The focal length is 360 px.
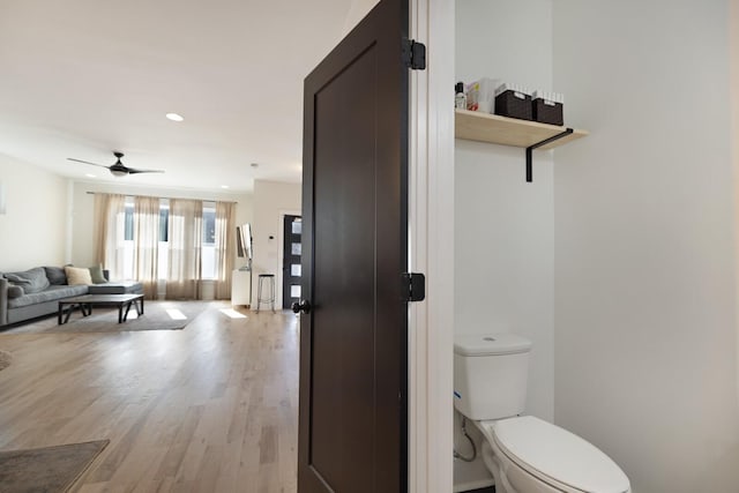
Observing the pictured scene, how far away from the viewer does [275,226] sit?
729 cm

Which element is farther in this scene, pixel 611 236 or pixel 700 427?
pixel 611 236

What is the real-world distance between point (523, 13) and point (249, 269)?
6.60 m

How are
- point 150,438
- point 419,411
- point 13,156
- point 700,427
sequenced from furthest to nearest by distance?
1. point 13,156
2. point 150,438
3. point 700,427
4. point 419,411

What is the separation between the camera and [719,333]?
1235mm

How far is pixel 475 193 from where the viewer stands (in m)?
1.72

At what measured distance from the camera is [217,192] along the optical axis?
28.6ft

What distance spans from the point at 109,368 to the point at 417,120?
3.75m

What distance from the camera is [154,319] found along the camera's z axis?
5.85m

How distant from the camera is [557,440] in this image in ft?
4.33

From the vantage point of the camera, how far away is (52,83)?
3.28 meters

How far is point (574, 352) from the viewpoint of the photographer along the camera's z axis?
1.77 m

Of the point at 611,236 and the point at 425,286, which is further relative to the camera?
the point at 611,236

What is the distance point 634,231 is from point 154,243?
8.94m

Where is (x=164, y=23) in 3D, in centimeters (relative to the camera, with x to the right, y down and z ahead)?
(-137, -149, 240)

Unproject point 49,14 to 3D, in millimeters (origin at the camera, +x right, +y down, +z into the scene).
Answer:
(-2076, -1504, 2328)

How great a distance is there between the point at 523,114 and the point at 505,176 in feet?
1.01

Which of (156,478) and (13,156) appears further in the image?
(13,156)

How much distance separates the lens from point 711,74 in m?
1.26

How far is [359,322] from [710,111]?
1436 mm

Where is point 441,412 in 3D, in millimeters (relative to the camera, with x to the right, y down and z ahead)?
(213, 491, 1061)

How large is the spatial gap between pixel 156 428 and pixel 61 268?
6.45 metres

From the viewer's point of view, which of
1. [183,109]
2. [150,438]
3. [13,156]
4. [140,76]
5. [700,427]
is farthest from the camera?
[13,156]
